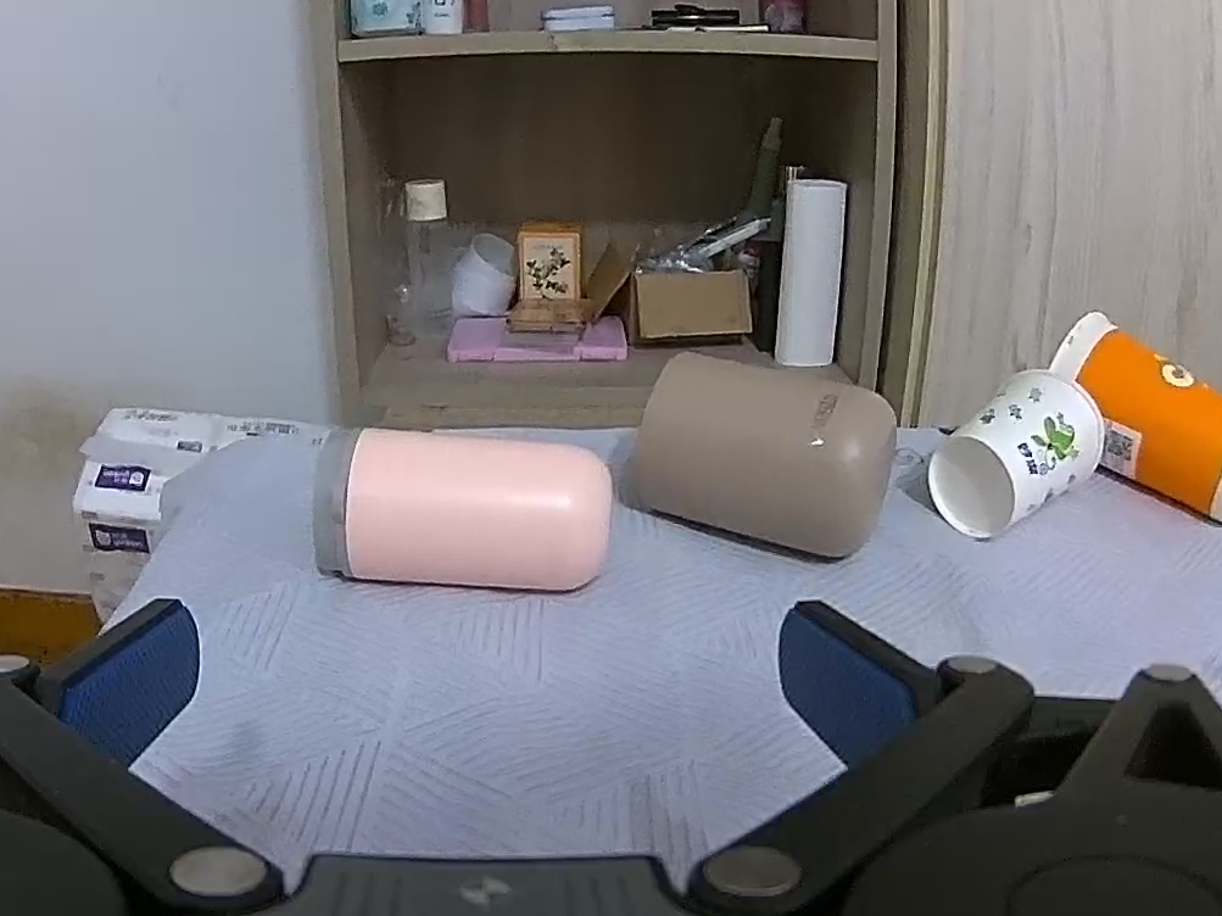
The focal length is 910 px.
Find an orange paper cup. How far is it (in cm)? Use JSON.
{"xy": [1170, 418], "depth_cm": 38.2}
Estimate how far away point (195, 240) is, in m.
1.145
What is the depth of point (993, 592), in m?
0.340
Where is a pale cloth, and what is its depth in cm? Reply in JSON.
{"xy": [494, 718], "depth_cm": 29.2}
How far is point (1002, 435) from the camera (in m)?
0.368
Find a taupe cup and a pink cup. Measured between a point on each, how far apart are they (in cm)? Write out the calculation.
Taupe cup: pixel (768, 451), depth ≈ 36.2 cm
Pink cup: pixel (468, 507), depth ≈ 34.7 cm
Offset across the image ≈ 12.5 cm
Depth offset = 36.2 - 34.7 = 1.5 cm
Total distance = sqrt(offset across the image^2 + depth offset^2) = sqrt(12.5^2 + 1.5^2) = 12.6 cm
